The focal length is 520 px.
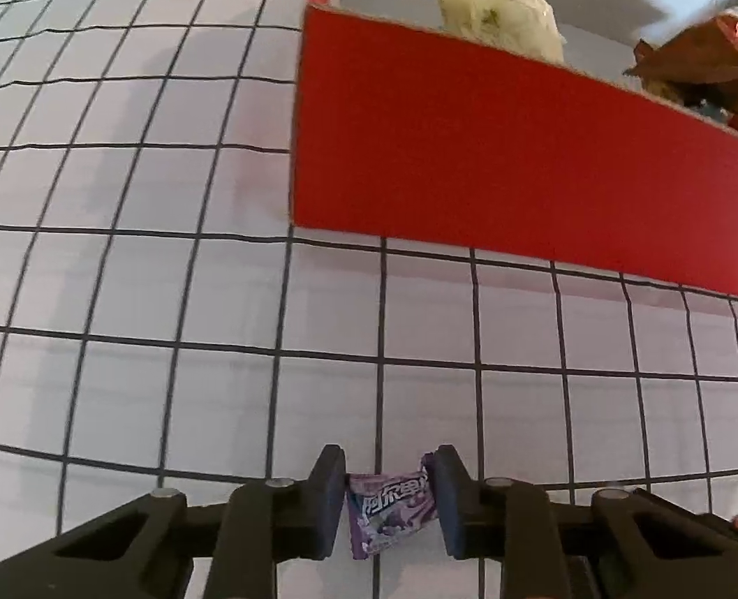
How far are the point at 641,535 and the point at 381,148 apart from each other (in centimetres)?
13.1

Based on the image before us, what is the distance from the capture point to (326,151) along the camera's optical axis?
0.165 m

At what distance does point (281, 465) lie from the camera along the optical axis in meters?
0.172

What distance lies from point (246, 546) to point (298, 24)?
276 mm

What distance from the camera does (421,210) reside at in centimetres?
19.4

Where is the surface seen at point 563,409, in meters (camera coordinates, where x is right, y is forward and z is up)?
(0.077, 0.196, -0.043)

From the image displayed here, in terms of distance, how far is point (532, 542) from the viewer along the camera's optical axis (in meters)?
0.074

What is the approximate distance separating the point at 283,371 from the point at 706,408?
19.2 cm

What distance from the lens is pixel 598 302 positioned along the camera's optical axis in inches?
8.62

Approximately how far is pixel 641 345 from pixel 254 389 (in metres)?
0.167

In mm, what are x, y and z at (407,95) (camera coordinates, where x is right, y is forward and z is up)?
(10, 138, 57)

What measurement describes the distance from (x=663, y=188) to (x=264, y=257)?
152 mm

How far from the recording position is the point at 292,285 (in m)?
0.201

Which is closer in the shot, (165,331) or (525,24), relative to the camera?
(525,24)

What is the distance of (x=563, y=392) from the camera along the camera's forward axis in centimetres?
19.9

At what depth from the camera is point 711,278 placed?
220mm

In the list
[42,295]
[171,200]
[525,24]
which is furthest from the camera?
[171,200]

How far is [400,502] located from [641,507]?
7.7 cm

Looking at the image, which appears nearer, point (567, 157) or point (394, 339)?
point (567, 157)

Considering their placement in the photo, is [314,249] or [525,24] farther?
[314,249]

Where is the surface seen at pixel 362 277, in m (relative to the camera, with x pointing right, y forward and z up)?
(-0.003, 0.206, 0.009)

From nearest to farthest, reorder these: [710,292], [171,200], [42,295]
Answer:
[42,295]
[171,200]
[710,292]

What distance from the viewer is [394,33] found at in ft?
0.387
